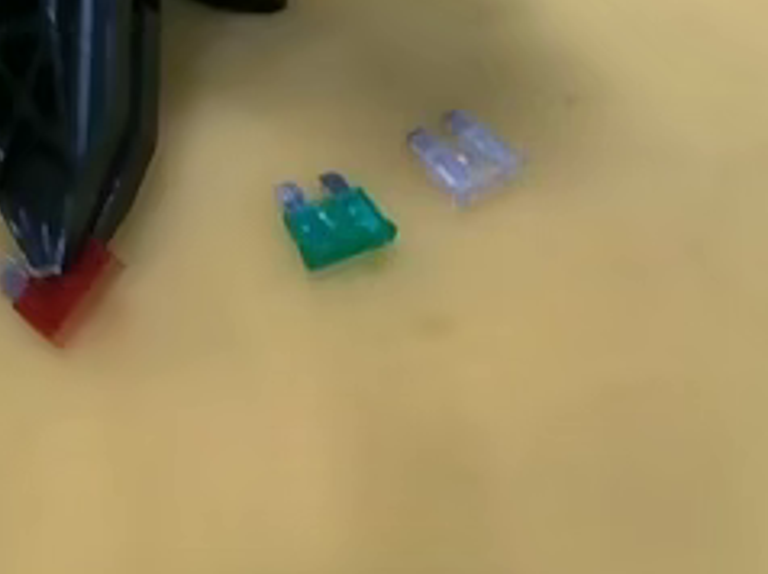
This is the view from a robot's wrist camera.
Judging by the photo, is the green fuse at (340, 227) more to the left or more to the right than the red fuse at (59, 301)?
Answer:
Right.
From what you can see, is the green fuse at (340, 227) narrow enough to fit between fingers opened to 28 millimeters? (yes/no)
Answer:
Yes.
